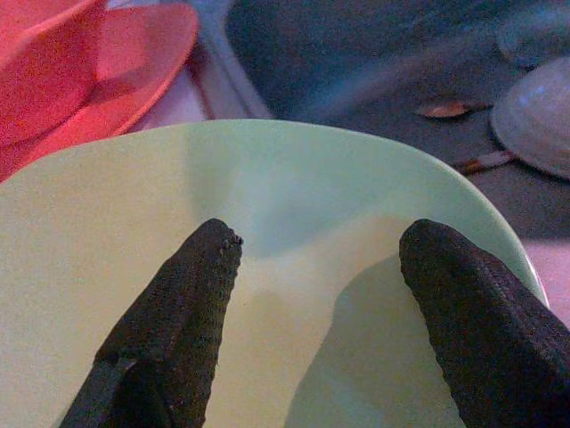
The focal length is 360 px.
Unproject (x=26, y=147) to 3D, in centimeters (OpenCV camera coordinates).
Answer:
(-16.5, -4.3, 22.5)

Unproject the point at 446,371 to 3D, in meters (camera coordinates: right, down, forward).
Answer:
(0.035, 0.034, 0.079)

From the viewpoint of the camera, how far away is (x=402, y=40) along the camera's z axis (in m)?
0.439

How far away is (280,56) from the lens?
367 millimetres

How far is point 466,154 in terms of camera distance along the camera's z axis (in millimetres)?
382

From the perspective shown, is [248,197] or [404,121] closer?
[248,197]

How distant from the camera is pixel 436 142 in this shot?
0.403 m

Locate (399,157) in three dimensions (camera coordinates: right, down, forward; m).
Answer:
(0.036, -0.019, 0.116)

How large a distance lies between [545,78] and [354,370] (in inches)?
15.25

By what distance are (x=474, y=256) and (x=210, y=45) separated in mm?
253

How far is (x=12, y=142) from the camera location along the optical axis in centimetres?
22.0

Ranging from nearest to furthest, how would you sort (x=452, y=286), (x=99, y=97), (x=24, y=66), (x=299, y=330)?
(x=452, y=286) < (x=299, y=330) < (x=24, y=66) < (x=99, y=97)

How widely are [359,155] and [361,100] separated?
1.168 feet

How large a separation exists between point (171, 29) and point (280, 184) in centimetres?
19.1

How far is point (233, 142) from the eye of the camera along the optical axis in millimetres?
144

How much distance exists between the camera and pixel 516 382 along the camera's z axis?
0.193 ft

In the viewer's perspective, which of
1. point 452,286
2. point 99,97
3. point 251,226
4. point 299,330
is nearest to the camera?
point 452,286

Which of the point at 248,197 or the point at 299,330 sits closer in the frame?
the point at 299,330

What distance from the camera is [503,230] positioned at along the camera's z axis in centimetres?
9.2

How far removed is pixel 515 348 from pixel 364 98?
0.430 meters

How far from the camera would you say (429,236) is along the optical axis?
0.088 m

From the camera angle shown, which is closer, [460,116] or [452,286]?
[452,286]

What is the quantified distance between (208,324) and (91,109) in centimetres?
21.9
